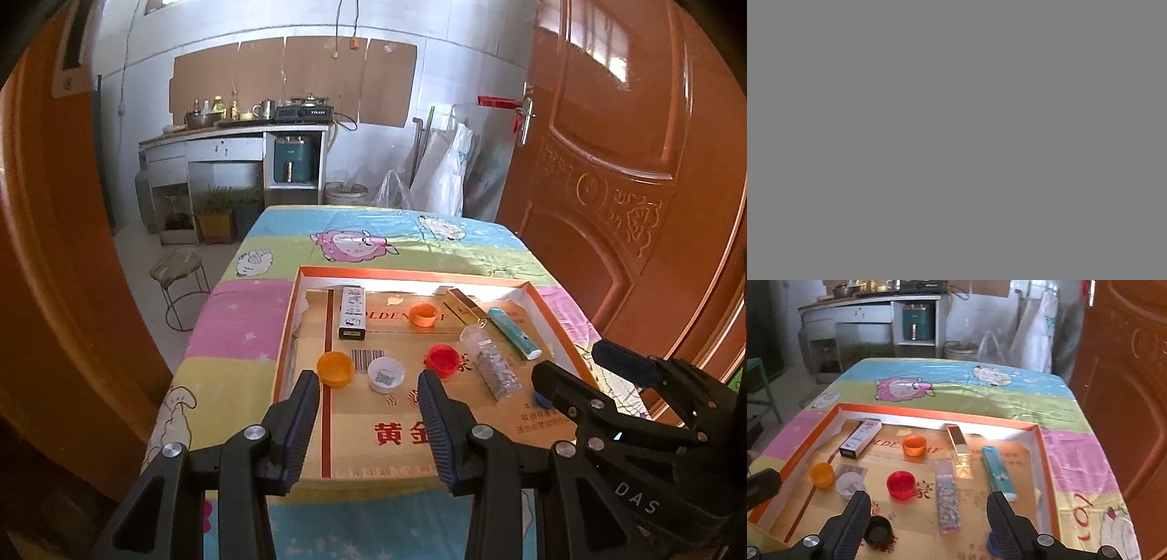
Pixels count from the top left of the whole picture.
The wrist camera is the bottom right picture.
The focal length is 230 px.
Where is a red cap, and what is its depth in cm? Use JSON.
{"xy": [900, 484], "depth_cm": 24.2}
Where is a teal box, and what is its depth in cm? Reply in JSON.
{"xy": [998, 472], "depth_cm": 24.5}
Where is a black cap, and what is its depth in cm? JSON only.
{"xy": [878, 531], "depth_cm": 19.6}
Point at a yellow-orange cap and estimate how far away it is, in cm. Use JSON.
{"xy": [822, 474], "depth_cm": 24.2}
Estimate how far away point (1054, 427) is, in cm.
34.1
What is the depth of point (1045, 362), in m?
1.198
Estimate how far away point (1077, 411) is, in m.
0.385
